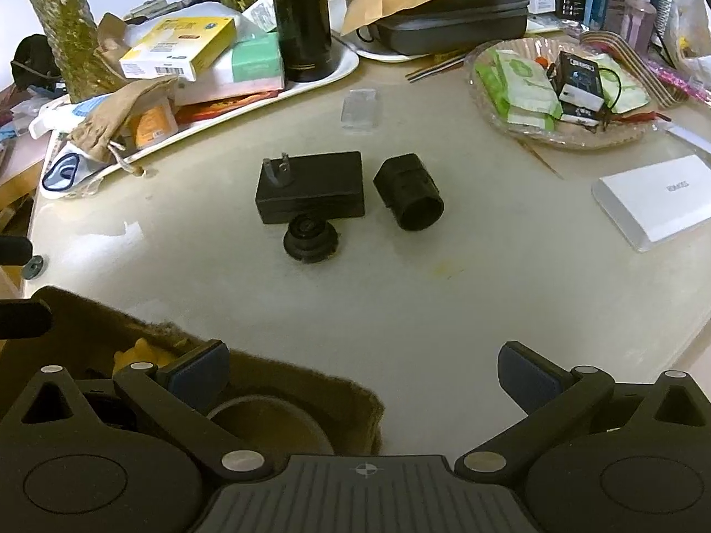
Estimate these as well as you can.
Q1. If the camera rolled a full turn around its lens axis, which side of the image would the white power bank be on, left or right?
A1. Right

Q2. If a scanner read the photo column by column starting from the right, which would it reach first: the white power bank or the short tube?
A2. The white power bank

